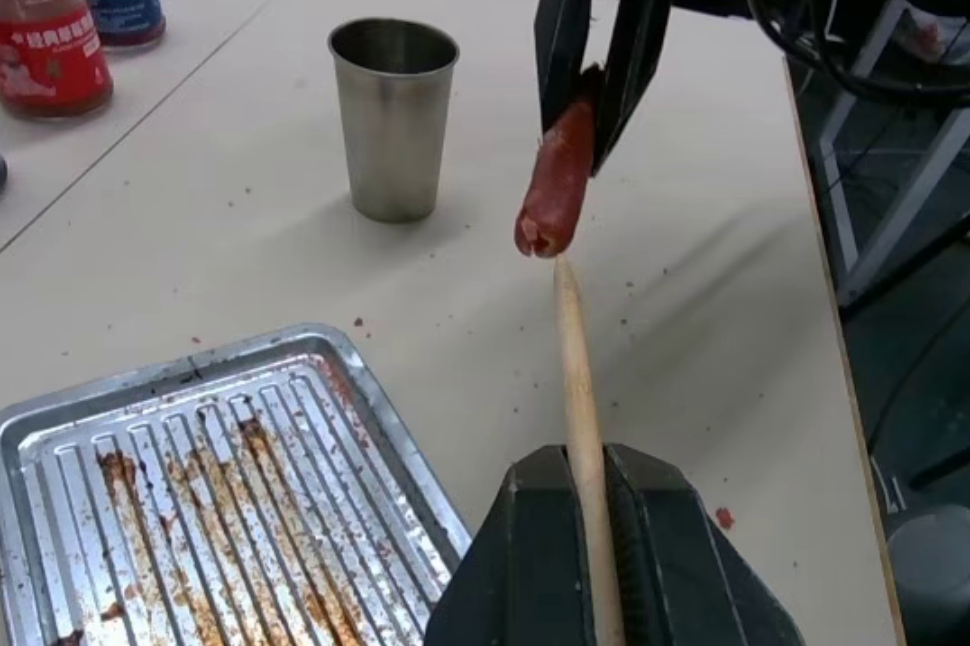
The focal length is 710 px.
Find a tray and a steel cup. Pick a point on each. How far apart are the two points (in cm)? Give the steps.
Tray: at (65, 509), depth ≈ 23.9 cm
Steel cup: at (395, 116), depth ≈ 33.4 cm
Gap in the image plane ≈ 20.0 cm
Depth gap = 33.4 - 23.9 = 9.5 cm
Straight-line distance = √(gap in the image plane² + depth gap²) = √(20.0² + 9.5²) = 22.1 cm
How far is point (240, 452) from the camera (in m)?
0.27
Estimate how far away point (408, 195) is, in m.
0.37
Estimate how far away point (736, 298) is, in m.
0.38
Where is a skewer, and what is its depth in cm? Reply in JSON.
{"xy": [579, 369], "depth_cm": 11.1}
